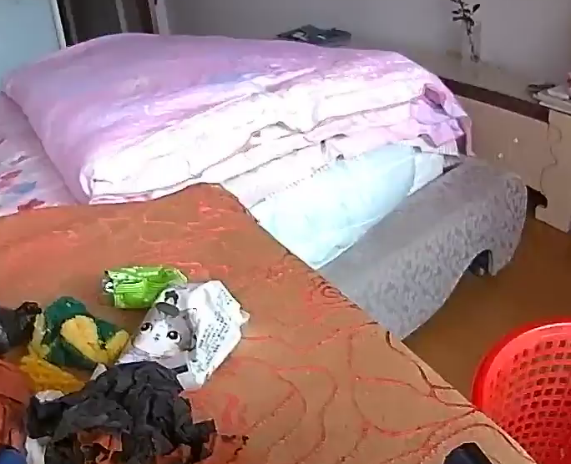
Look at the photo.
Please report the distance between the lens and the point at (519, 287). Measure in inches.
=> That's 50.5 in.
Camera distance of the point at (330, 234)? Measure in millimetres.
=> Its depth is about 974 mm.
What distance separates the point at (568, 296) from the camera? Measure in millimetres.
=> Approximately 1240 mm.
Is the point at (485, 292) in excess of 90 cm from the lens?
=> Yes.
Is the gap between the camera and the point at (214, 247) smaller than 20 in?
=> Yes.
